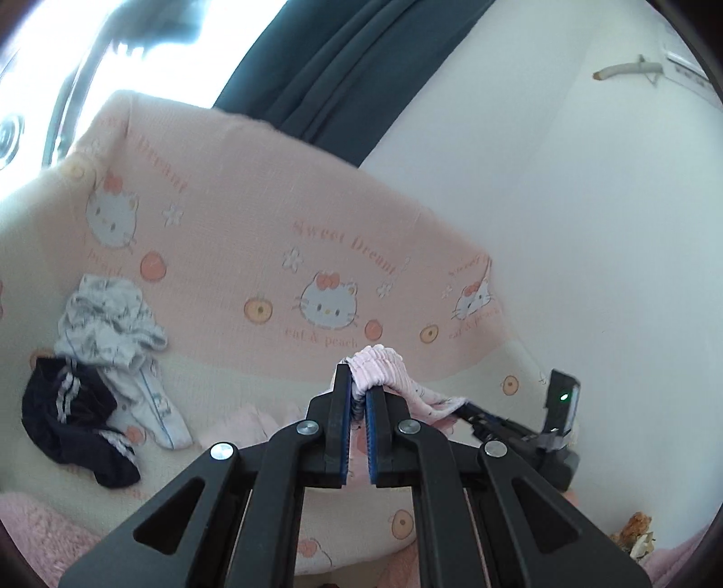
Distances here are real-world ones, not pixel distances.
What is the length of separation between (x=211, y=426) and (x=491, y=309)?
87.4 centimetres

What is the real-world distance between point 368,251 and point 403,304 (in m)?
0.212

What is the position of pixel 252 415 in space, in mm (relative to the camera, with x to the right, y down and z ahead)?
(-176, 197, 428)

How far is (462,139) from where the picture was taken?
0.731 meters

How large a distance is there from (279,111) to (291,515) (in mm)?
732

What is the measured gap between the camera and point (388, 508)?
0.390 meters

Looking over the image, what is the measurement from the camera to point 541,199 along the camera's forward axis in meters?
0.801

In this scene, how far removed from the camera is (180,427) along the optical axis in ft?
1.043

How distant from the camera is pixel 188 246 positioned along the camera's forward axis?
0.517 metres

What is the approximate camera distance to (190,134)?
44.0 centimetres

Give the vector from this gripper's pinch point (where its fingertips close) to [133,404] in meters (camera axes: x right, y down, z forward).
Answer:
(-0.331, 0.120, 0.165)

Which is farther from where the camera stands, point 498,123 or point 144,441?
point 498,123

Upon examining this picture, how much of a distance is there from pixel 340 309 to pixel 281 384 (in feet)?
0.925

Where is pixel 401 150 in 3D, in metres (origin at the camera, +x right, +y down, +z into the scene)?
(0.133, -0.433, 0.717)

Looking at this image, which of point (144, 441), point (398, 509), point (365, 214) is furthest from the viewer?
point (365, 214)

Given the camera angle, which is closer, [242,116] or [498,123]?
[242,116]

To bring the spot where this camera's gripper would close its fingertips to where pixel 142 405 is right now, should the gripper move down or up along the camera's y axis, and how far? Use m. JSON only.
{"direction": "down", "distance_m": 0.119}

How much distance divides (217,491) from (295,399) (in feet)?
1.596

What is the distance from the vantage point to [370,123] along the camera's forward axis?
2.098ft

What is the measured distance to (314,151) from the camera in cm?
58.6

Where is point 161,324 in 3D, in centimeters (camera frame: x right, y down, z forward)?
(-37.9, 4.8, 44.8)

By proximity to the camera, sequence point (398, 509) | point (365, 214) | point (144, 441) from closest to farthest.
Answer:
point (144, 441) < point (398, 509) < point (365, 214)

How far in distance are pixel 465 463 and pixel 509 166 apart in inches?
42.13

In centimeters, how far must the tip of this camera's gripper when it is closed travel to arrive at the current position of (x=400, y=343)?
72.3

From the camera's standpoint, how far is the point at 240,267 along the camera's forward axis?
0.587 metres

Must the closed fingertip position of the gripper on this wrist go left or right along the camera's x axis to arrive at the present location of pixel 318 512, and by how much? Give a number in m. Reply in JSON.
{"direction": "left", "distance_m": 0.056}
